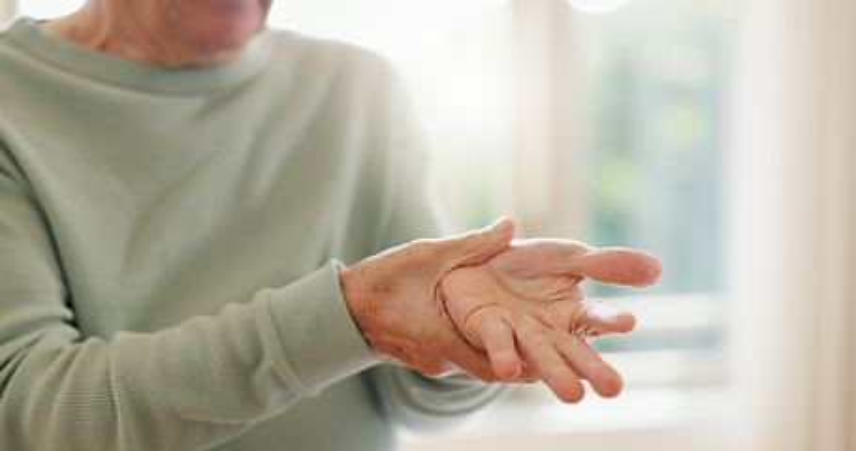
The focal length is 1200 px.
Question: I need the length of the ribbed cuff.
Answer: 0.085 m

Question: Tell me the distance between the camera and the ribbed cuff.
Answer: 0.934 m

